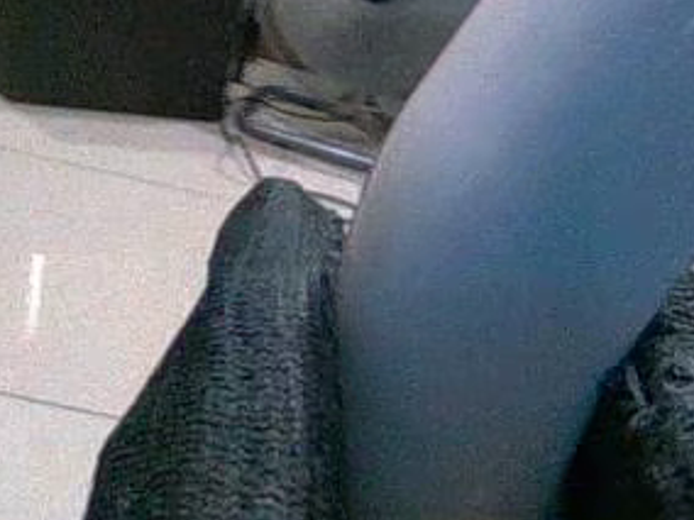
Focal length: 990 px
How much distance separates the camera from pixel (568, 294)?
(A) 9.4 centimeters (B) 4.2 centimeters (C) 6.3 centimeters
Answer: (C)
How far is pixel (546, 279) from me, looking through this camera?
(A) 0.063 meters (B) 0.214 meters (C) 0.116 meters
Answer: (A)
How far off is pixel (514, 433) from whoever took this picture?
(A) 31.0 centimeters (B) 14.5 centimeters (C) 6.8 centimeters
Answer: (C)
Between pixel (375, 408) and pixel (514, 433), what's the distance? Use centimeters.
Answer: 1.0 centimeters
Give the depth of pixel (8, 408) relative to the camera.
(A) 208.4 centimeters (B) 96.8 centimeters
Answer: (B)
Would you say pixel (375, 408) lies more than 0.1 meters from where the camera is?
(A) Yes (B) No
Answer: (B)
